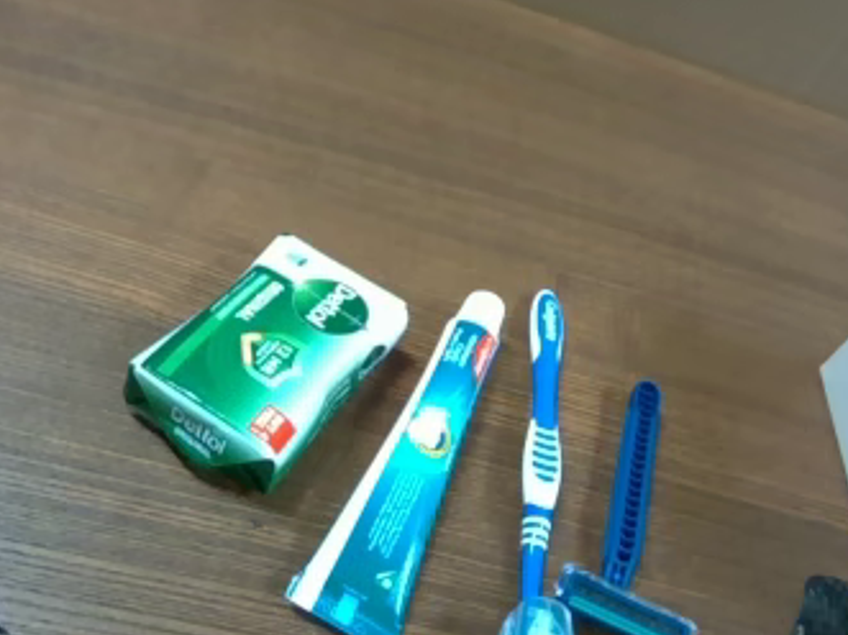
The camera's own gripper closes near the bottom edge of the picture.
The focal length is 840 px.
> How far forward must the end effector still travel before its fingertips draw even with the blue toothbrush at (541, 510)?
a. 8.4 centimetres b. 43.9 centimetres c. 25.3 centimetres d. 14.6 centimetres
d
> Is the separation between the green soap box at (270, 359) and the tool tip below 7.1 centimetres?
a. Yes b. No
b
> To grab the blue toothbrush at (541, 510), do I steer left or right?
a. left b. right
b
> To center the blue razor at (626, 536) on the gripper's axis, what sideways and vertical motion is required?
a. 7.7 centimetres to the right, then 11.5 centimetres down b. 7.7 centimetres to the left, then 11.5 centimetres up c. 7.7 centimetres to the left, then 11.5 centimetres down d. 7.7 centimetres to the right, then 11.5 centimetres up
a
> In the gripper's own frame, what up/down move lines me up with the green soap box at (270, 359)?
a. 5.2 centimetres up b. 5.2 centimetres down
b
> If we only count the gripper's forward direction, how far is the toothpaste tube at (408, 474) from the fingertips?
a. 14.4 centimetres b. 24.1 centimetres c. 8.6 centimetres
a
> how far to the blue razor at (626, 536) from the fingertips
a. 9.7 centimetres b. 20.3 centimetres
b
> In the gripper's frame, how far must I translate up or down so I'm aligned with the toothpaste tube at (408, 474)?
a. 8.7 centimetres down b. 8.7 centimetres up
a
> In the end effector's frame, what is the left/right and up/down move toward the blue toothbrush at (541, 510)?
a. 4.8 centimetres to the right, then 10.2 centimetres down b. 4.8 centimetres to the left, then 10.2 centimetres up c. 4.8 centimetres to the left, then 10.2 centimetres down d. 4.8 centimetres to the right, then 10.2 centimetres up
a
